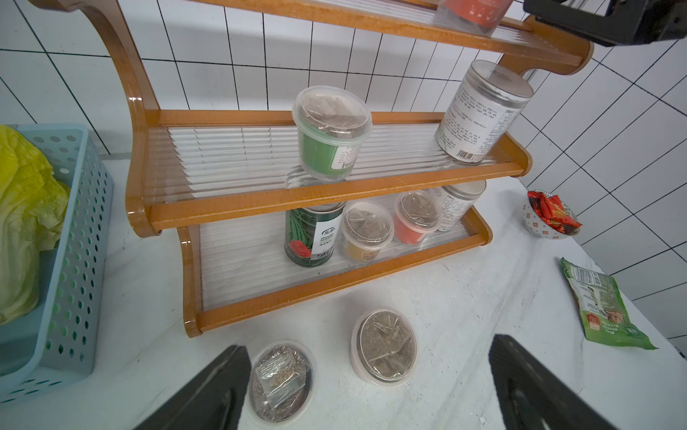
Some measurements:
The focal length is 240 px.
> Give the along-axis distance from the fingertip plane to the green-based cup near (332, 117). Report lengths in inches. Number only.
7.0
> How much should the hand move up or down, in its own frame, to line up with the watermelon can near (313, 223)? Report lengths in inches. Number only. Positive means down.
1.7
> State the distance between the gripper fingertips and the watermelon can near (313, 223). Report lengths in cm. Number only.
19.0
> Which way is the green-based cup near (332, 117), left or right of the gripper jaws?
left
